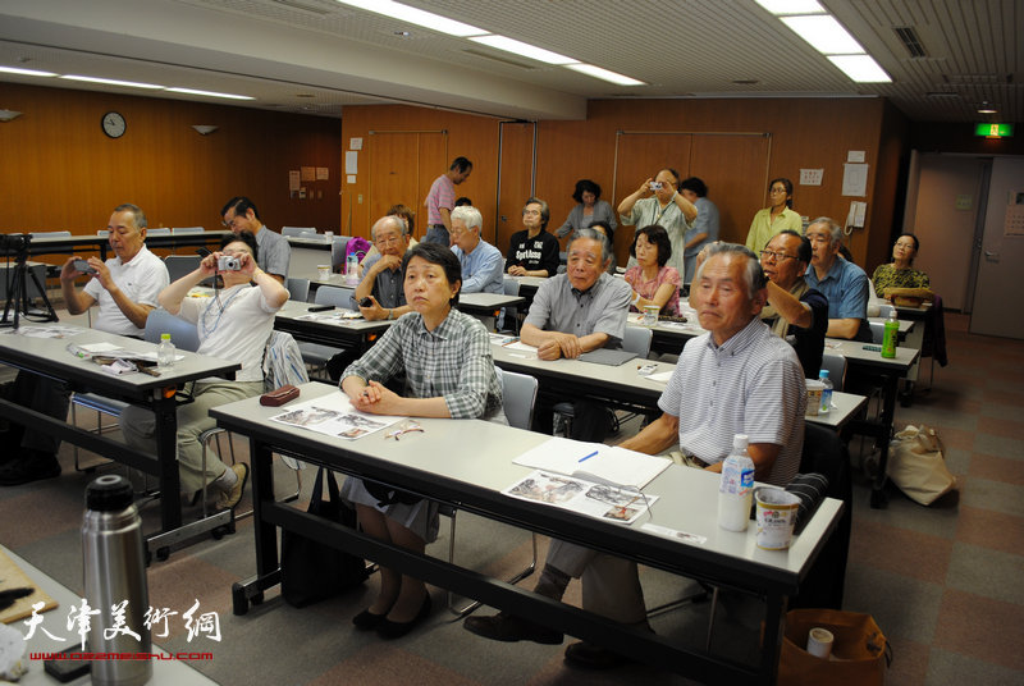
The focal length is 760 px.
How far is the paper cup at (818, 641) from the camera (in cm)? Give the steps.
Edge pixels: (820, 627), (820, 658)
True size ≈ 8.9 cm
Apparent size = 658 − 627 = 31 px
Distance from the camera = focal length × true size ÷ apparent size = 760 × 8.9 ÷ 31 = 218.2 cm
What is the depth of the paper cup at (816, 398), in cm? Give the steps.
Edge pixels: (815, 379), (814, 416)
True size ≈ 14.4 cm
Apparent size = √((815 − 814)² + (416 − 379)²) = 37 px
Distance from the camera = focal length × true size ÷ apparent size = 760 × 14.4 ÷ 37 = 295.8 cm
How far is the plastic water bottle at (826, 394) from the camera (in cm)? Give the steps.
Edge pixels: (826, 369), (826, 413)
True size ≈ 17.7 cm
Apparent size = 413 − 369 = 44 px
Distance from the camera = focal length × true size ÷ apparent size = 760 × 17.7 ÷ 44 = 305.7 cm
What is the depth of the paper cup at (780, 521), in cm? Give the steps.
Edge pixels: (777, 486), (777, 550)
True size ≈ 15.0 cm
Apparent size = 550 − 486 = 64 px
Distance from the camera = focal length × true size ÷ apparent size = 760 × 15.0 ÷ 64 = 178.1 cm
